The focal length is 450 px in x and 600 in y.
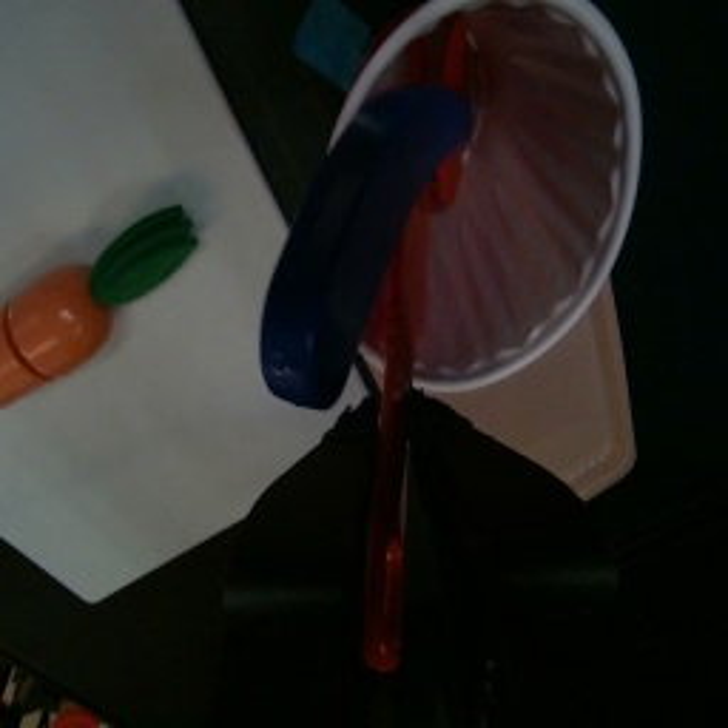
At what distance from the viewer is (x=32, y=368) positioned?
0.747 ft

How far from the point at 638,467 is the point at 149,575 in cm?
41.5

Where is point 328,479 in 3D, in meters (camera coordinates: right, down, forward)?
(-0.008, 0.018, 0.093)

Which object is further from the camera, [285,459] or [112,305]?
[285,459]

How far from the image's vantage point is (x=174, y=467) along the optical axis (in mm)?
317

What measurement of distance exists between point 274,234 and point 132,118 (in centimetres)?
8.0

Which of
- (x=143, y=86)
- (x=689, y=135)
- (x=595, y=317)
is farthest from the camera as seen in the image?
(x=595, y=317)

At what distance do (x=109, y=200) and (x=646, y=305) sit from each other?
337 millimetres

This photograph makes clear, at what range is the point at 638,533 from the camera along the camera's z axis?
0.416 metres

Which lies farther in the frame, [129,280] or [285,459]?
[285,459]

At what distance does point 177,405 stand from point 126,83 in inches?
5.79

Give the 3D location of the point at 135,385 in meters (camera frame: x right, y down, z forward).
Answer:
(-0.148, 0.011, 0.284)

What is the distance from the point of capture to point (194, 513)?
0.339 meters

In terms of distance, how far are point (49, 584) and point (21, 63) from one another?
300mm

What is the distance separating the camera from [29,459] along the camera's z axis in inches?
11.85

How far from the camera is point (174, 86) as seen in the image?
21.4 centimetres

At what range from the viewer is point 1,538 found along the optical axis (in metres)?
0.329

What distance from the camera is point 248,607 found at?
0.072 metres

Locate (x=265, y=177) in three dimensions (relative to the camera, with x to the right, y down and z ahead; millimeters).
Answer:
(-54, -74, 238)

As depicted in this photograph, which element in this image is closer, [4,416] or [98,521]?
[4,416]

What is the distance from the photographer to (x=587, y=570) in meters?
0.070

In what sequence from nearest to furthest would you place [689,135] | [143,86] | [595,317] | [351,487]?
[351,487], [143,86], [689,135], [595,317]

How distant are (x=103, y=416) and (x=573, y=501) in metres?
0.299
